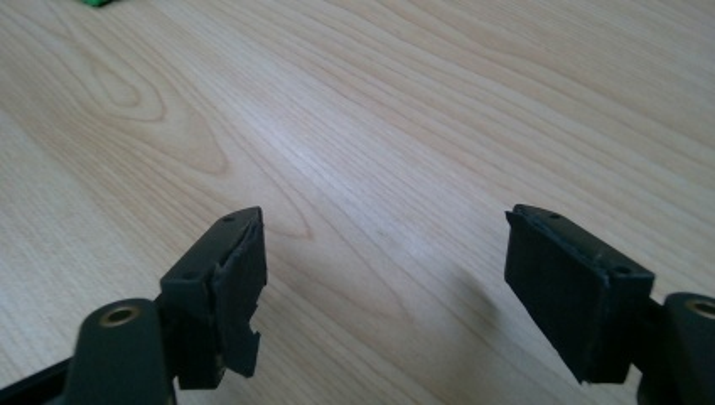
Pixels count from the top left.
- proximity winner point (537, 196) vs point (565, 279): Point (565, 279)
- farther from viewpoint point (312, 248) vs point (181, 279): Point (312, 248)
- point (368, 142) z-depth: 14.4 cm
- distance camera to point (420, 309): 11.7 cm
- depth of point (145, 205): 12.8 cm
